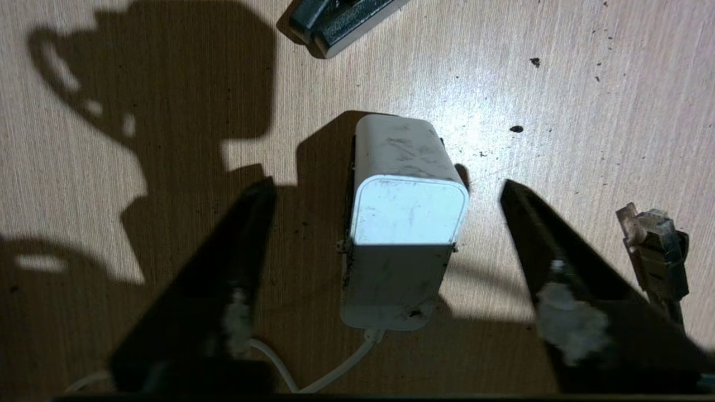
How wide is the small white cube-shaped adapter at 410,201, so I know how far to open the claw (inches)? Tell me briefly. It's about 1.1 in across.
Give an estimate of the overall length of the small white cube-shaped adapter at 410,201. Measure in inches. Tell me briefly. Best guess, 2.6 in.
